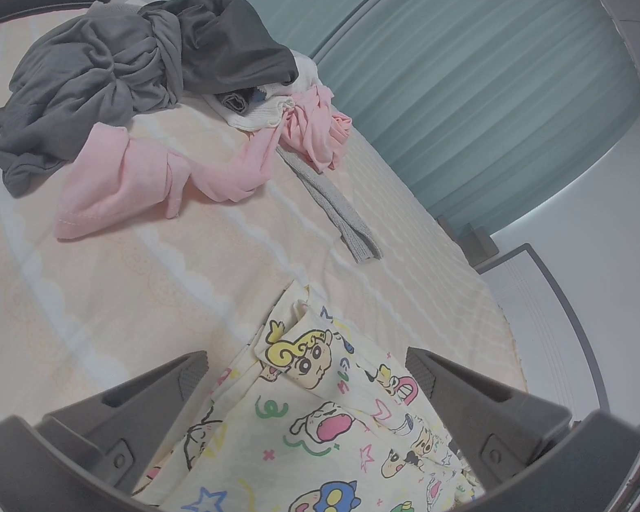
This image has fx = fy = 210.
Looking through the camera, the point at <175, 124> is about 17.7 cm away.
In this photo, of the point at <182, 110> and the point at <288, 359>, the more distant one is the point at <182, 110>.
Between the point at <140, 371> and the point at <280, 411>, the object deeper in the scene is the point at <280, 411>.
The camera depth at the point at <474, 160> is 111.0 cm.
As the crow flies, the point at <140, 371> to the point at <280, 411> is 8.8 cm.
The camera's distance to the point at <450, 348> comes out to 39.5 cm.
